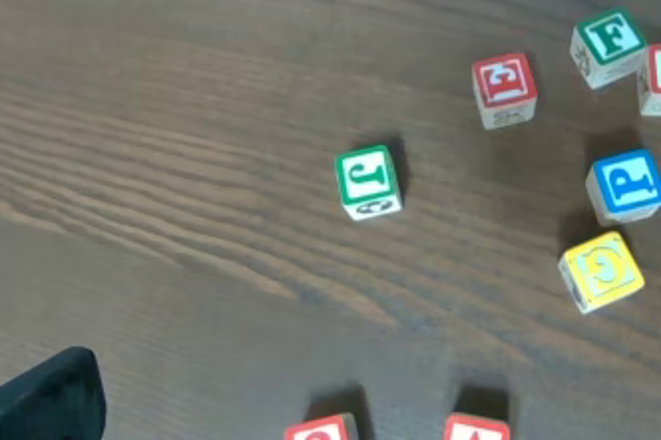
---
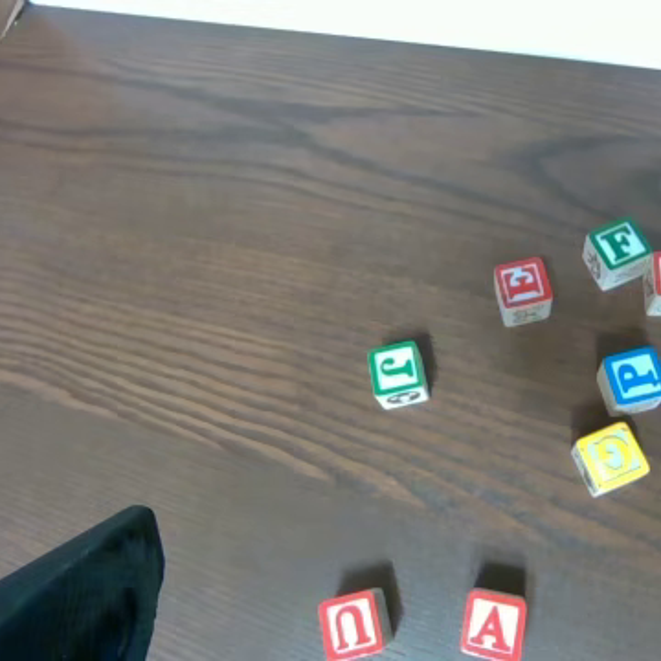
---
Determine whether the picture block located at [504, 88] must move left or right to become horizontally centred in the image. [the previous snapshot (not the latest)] left
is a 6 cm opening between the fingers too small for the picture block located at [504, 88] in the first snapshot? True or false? false
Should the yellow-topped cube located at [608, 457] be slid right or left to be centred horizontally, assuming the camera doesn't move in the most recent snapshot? left
